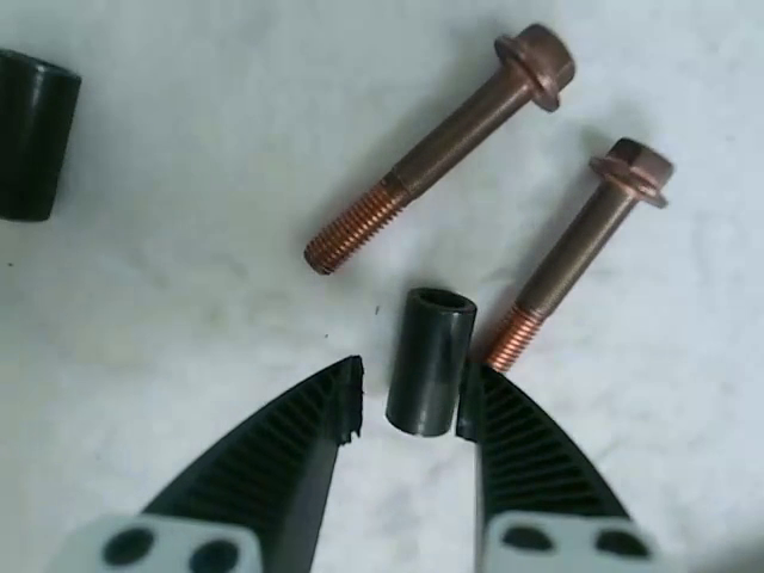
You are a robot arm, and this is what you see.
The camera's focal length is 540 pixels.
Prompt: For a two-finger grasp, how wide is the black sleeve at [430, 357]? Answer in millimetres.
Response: I'd estimate 17 mm.

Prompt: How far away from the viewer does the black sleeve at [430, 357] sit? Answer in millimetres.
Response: 131 mm or so.

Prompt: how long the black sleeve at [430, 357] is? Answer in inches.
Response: Maybe 1.5 in.

